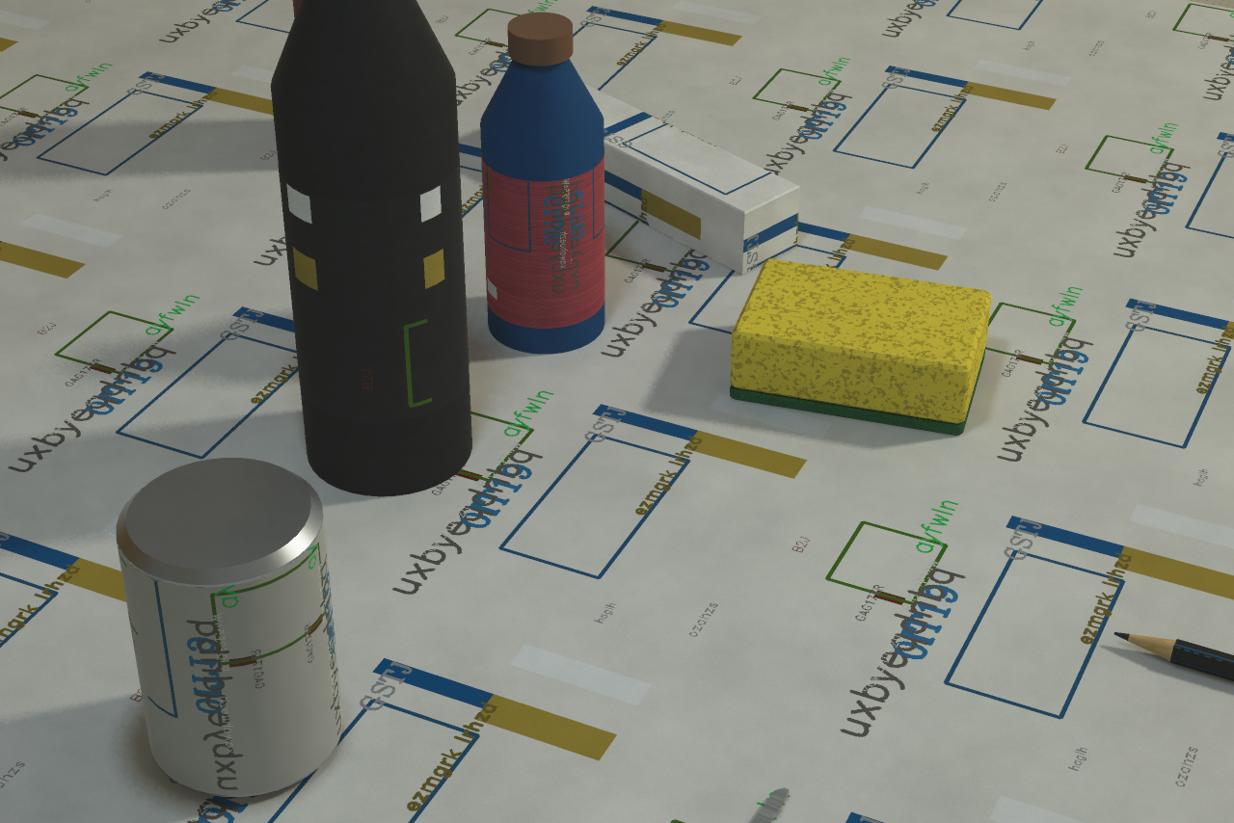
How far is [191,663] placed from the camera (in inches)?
30.98

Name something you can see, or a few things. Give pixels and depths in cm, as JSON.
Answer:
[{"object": "can", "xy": [232, 624], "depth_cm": 77.6}, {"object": "box", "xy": [695, 189], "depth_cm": 114.0}]

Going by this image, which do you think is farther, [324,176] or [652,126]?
[652,126]

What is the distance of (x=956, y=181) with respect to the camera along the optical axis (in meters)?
1.222

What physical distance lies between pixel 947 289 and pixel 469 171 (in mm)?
308

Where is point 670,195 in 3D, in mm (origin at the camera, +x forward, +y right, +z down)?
(1156, 28, -114)

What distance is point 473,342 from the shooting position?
3.567 ft

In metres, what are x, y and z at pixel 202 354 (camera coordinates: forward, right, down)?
(1.079, -0.203, -0.028)

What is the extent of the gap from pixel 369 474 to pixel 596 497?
0.332 ft

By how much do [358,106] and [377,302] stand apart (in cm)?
9.0

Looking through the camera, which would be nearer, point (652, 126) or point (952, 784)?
point (952, 784)

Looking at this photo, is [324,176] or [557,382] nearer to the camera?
[324,176]

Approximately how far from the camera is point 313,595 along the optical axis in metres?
0.796

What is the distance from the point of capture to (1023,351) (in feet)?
3.546

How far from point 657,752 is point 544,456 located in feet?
0.658

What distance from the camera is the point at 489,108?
1.031 metres

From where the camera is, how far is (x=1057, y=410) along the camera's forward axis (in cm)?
103.9

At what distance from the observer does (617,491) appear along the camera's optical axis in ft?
3.238
